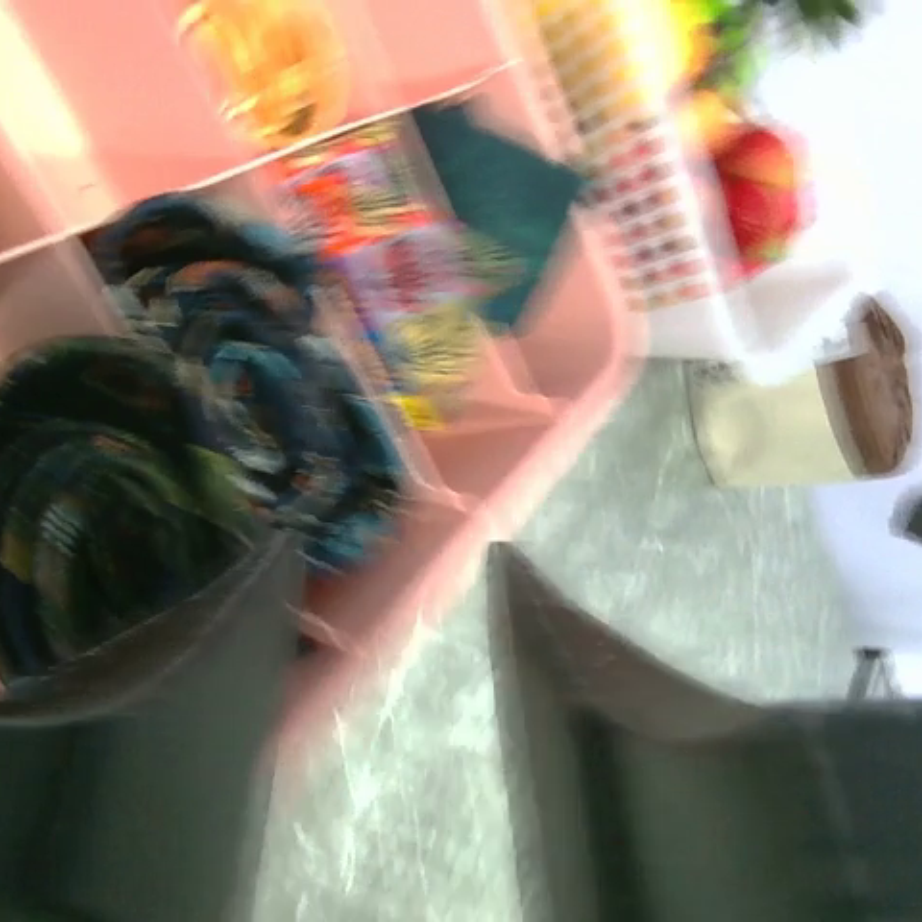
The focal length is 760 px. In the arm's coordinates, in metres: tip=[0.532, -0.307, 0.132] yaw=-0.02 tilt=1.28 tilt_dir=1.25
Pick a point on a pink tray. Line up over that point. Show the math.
Pink tray: pixel (85, 106)
Going straight down, the gripper lands at: (296, 569)
Gap right in the image ≈ -0.047 m
Gap up in the image ≈ 0.131 m
Image right, in the arm's axes = (cos(yaw), sin(yaw)) = (cos(-0.02), sin(-0.02)) = (1.000, -0.020)
Image up, in the arm's axes = (-sin(yaw), cos(yaw)) = (0.020, 1.000)
Move = gap right * image right + gap up * image up = -0.047 * (1.000, -0.020) + 0.131 * (0.020, 1.000) = (-0.044, 0.132) m
New position = tip + move = (0.532, -0.307) + (-0.044, 0.132) = (0.488, -0.175) m
Length of the move = sqrt((-0.044)^2 + 0.132^2) = 0.139 m
Already lined up (within 0.02 m)? 0.139 >= 0.02, so no
